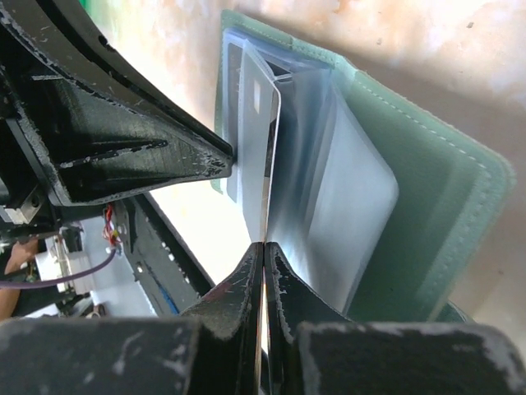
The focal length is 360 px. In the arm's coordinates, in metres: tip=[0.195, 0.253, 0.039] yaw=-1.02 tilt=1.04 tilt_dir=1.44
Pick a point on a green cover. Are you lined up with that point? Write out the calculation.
Green cover: pixel (436, 215)
Spot straight below the gripper: (314, 233)
Gap right in the picture ≈ 0.067 m
Gap up in the picture ≈ 0.033 m
Picture right, in the arm's axes = (cos(yaw), sin(yaw)) = (cos(-1.02), sin(-1.02)) = (0.523, -0.852)
Picture up, in the arm's axes = (-sin(yaw), cos(yaw)) = (0.852, 0.523)
Move = gap right × picture right + gap up × picture up = 0.067 × (0.523, -0.852) + 0.033 × (0.852, 0.523) = (0.063, -0.040) m
Goal = tip + move = (0.195, 0.253) + (0.063, -0.040) = (0.258, 0.213) m
Distance to move = √(0.063² + (-0.040)²) = 0.075 m
Lined up (within 0.02 m)? 0.075 ≥ 0.02, so no
